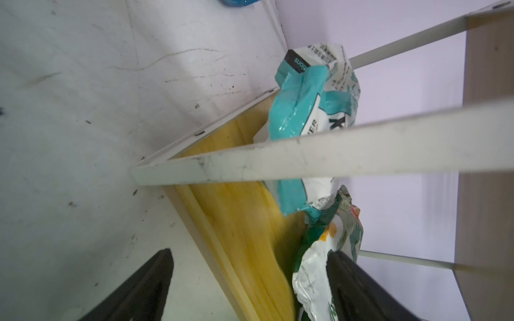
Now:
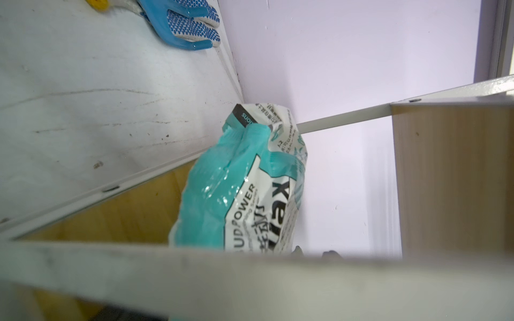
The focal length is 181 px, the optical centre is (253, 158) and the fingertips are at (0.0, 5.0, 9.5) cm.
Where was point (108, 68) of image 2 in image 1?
[192, 32]
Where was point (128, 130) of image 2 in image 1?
[209, 81]
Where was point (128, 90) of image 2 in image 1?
[205, 48]
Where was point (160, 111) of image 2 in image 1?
[226, 65]
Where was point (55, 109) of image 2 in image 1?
[171, 66]
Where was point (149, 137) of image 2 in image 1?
[222, 87]
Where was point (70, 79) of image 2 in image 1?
[174, 43]
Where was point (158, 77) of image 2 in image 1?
[222, 36]
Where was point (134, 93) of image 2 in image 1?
[209, 51]
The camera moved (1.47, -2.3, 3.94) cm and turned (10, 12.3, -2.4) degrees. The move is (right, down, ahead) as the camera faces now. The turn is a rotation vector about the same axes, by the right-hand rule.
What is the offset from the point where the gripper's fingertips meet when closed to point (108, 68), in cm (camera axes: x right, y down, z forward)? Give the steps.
In image 1: (192, 32)
Lens distortion: small
With the camera's turn undone = (192, 32) rotated by (-10, -12.3, 2.4) degrees = (159, 62)
Shift in x = 159 - 108 = 51 px
Pixels from centre = 159 - 253 = -94 px
Depth = (focal length * move right - pixels from centre * move ahead) / shift = (181 * 1.47 - (-94) * 3.94) / 51 = (266.07 - (-370.36)) / 51 = 636.43 / 51 = 12.5 cm
Right of the camera ≈ -10.1 cm
Down from the camera ≈ -5.8 cm
From the fingertips = (right, down, depth) - fingertips = (-10.1, -5.8, 12.5) - (0.0, 5.0, 9.5) = (-10.1, -10.8, 3.0) cm
Between the fingers? no
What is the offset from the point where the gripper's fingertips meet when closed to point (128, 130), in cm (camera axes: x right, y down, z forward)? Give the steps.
In image 1: (209, 81)
Lens distortion: small
With the camera's turn undone = (209, 81) rotated by (-10, -12.3, 2.4) degrees = (172, 109)
Shift in x = 172 - 128 = 44 px
Pixels from centre = 172 - 253 = -81 px
Depth = (focal length * move right - pixels from centre * move ahead) / shift = (181 * 1.47 - (-81) * 3.94) / 44 = (266.07 - (-319.14)) / 44 = 585.21 / 44 = 13.3 cm
Right of the camera ≈ -9.2 cm
Down from the camera ≈ -1.9 cm
From the fingertips = (right, down, depth) - fingertips = (-9.2, -1.9, 13.3) - (0.0, 5.0, 9.5) = (-9.2, -6.9, 3.8) cm
Between the fingers? no
